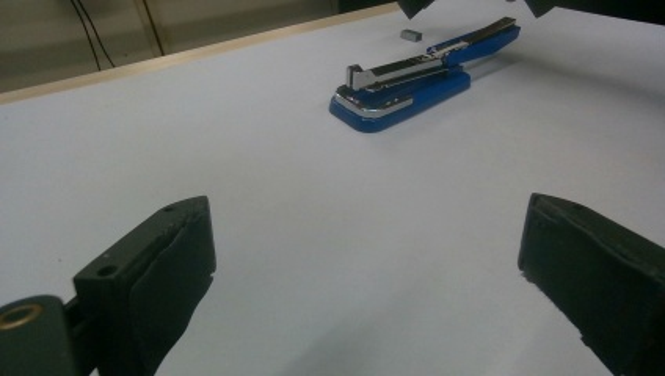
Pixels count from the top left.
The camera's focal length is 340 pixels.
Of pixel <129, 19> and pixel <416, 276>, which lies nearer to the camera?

Pixel <416, 276>.

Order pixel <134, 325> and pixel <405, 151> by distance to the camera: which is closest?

Pixel <134, 325>.

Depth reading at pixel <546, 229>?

8.2 centimetres.

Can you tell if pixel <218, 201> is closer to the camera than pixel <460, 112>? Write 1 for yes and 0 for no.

1

